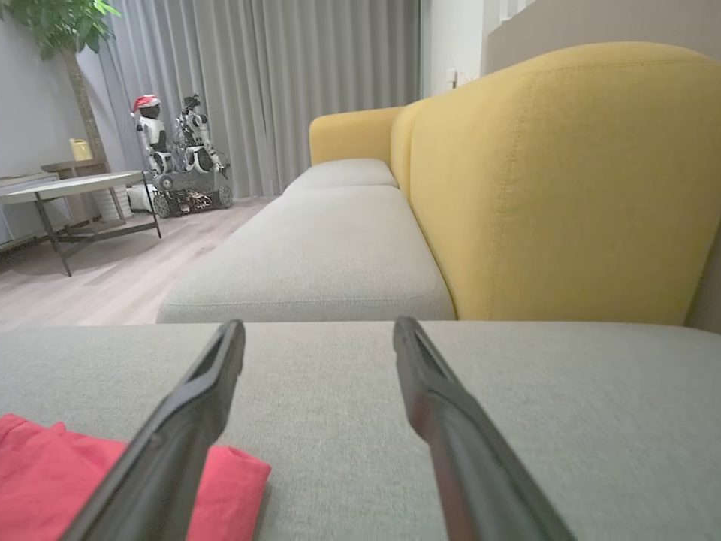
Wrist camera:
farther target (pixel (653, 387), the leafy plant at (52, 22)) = the leafy plant at (52, 22)
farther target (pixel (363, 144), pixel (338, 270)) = pixel (363, 144)
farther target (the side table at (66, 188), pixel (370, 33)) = pixel (370, 33)
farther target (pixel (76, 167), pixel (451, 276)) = pixel (76, 167)
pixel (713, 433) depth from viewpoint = 1 ft
